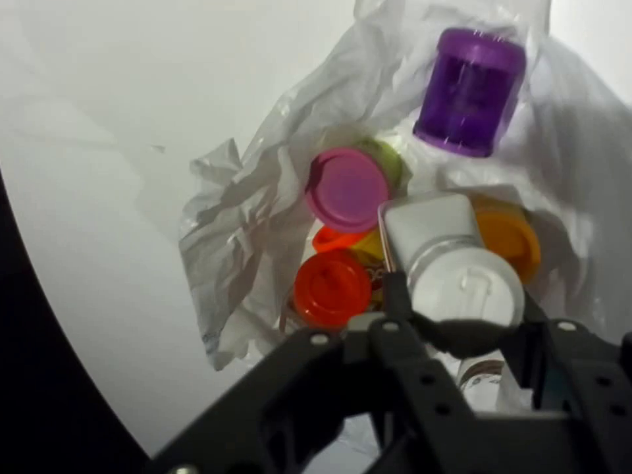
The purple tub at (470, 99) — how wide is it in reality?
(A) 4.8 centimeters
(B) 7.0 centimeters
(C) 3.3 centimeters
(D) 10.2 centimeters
(A) 4.8 centimeters
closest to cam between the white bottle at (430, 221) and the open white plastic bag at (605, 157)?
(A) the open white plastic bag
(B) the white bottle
(B) the white bottle
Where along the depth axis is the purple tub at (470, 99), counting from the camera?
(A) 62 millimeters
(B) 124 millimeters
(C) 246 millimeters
(C) 246 millimeters
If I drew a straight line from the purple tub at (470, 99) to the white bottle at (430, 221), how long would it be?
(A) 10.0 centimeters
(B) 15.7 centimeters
(A) 10.0 centimeters
